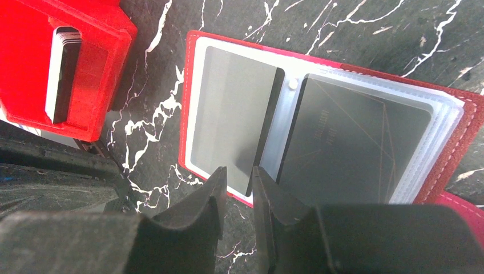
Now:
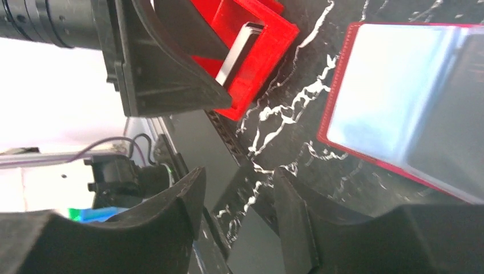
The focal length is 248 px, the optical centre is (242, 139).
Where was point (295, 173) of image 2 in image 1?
[168, 196]
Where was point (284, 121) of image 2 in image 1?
[148, 138]
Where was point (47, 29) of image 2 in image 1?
moved
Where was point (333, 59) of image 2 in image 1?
[181, 72]
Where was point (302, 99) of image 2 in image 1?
[160, 115]
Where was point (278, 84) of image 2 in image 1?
[135, 94]
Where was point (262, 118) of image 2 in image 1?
[128, 132]
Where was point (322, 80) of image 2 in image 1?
[175, 96]
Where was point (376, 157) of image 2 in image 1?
[230, 192]
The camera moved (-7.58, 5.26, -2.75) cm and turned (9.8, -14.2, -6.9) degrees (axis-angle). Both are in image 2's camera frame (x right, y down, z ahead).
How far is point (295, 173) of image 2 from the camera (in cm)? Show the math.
Match in image 1: (168, 196)
Lens distortion: small
With the camera's turn undone = (168, 196) rotated by (-9.8, 14.2, 6.9) degrees = (221, 233)
Parallax in x = 221 - 295 = -74 px
Pixels from centre = 221 - 242 = -21 px
Depth = (focal length * move right - pixels from centre * move ahead) / parallax = (248 * (-7.58) - (-21) * (-2.75)) / (-74) = (-1879.84 - 57.75) / (-74) = -1937.59 / (-74) = 26.2 cm
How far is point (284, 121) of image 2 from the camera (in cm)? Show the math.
Match in image 1: (148, 138)
Lens distortion: small
With the camera's turn undone = (148, 138) rotated by (-9.8, 14.2, 6.9) degrees = (211, 172)
Parallax in x = 211 - 284 = -73 px
Pixels from centre = 211 - 242 = -31 px
Depth = (focal length * move right - pixels from centre * move ahead) / parallax = (248 * (-7.58) - (-31) * (-2.75)) / (-73) = (-1879.84 - 85.25) / (-73) = -1965.09 / (-73) = 26.9 cm
